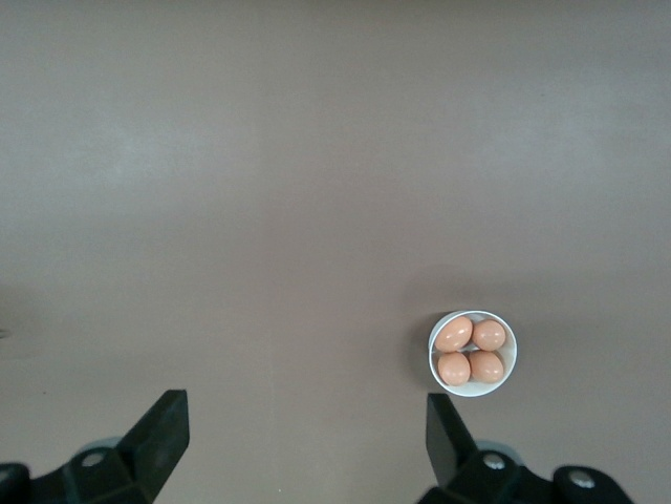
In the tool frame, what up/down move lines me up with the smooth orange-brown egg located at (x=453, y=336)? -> Down by 0.092 m
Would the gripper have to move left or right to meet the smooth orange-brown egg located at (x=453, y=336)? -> Right
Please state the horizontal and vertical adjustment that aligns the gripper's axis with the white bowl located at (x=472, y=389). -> Right by 0.194 m; down by 0.165 m
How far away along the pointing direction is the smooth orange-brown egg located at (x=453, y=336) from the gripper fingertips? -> About 0.363 m
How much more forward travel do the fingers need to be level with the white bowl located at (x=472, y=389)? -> About 0.360 m
